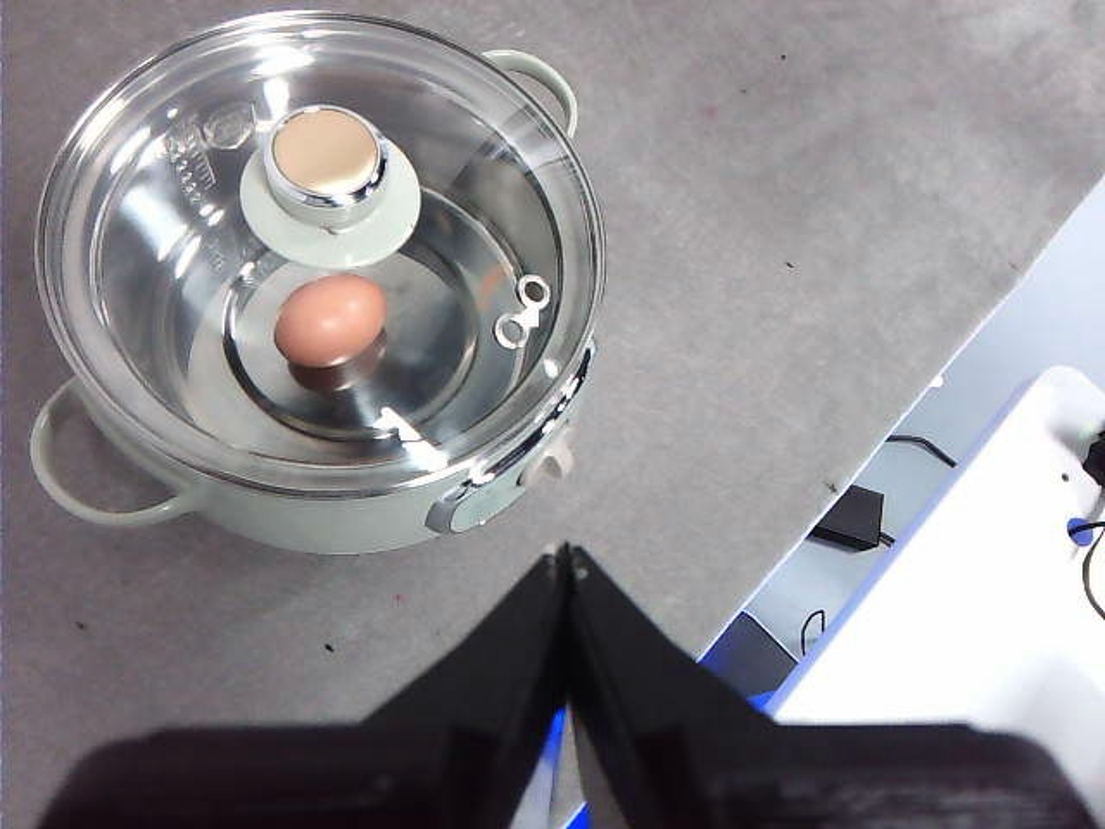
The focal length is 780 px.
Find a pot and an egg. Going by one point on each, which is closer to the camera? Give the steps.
Pot: at (289, 156), depth ≈ 29.7 cm
Egg: at (332, 318), depth ≈ 38.6 cm
Comparison: 29.7 < 38.6
Closer: pot
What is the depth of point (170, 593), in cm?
42.0
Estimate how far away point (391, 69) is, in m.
0.390
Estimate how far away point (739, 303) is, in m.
0.544
